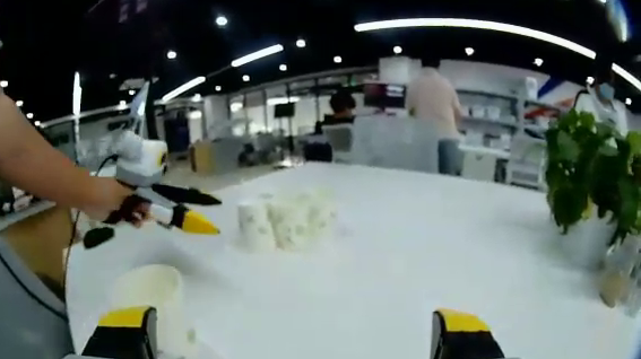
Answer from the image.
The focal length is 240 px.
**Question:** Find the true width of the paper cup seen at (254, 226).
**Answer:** Roughly 5.4 cm.

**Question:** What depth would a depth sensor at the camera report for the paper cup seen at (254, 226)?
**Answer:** The camera is 39.4 cm from the paper cup seen at (254, 226).

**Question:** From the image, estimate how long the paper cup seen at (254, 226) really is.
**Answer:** Approximately 8.9 cm.

